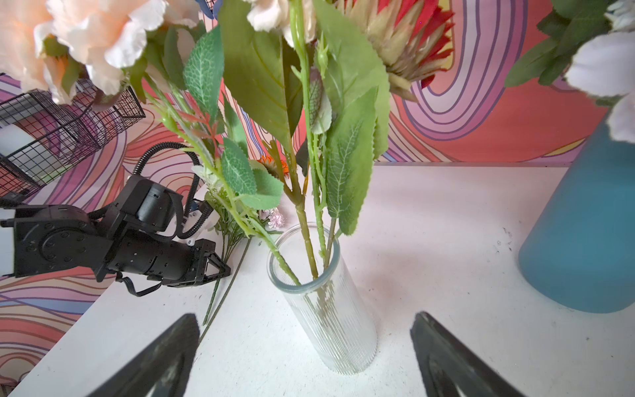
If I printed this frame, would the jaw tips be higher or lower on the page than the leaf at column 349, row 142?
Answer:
The jaw tips are lower in the frame.
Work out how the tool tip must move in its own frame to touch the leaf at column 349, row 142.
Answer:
It's 3.1 cm right, 5.2 cm up and 8.4 cm forward.
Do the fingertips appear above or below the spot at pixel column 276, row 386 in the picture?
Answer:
The fingertips appear above the spot at pixel column 276, row 386 in the picture.
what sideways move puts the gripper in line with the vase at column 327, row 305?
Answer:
2.2 cm right, roughly.
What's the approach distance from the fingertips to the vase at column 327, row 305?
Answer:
Approx. 7.2 cm.
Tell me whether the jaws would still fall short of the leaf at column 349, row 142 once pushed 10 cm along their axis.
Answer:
nope
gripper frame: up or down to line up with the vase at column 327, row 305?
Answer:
Move down.
